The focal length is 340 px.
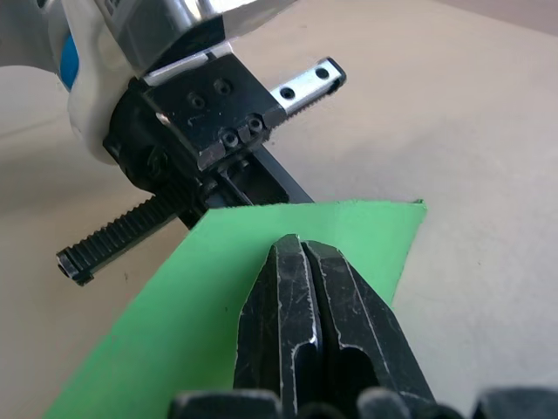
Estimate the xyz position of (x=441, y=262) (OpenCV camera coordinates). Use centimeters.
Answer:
(6.2, 2.1, 13.0)

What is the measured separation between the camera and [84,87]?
0.356 ft

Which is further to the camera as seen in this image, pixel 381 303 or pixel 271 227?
pixel 271 227

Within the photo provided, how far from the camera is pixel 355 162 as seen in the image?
0.17 meters

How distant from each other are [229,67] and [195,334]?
0.08 meters

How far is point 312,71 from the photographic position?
4.85 inches

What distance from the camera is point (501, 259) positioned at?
12.7 centimetres

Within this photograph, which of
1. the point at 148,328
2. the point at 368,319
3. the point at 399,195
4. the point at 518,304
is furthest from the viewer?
the point at 399,195

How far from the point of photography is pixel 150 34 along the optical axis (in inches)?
3.08

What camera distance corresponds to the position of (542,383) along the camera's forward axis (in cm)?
10.2

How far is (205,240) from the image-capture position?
101 millimetres

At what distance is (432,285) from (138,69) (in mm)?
120

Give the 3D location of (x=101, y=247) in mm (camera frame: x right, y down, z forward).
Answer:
(-60, 14, 115)

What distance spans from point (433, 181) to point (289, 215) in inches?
3.38

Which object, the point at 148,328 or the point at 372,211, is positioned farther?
the point at 372,211

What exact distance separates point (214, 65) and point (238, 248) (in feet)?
0.20

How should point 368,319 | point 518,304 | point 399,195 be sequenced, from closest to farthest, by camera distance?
point 368,319, point 518,304, point 399,195

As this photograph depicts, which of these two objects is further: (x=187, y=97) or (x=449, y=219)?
(x=449, y=219)

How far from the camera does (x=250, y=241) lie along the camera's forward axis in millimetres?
102

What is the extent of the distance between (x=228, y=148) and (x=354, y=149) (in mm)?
90

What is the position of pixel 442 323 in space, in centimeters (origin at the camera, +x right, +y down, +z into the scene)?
(5.6, 4.0, 11.6)

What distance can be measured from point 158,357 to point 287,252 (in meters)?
0.04

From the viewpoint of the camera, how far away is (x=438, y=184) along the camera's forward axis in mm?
155
